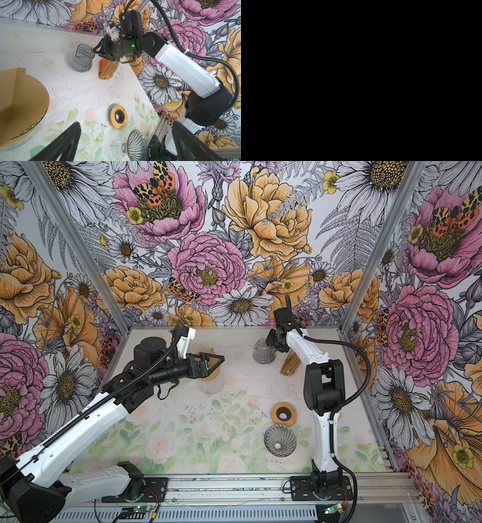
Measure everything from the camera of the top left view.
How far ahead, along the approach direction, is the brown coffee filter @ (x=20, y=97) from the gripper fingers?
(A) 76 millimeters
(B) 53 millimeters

A

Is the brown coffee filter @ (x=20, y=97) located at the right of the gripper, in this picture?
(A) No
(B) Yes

A

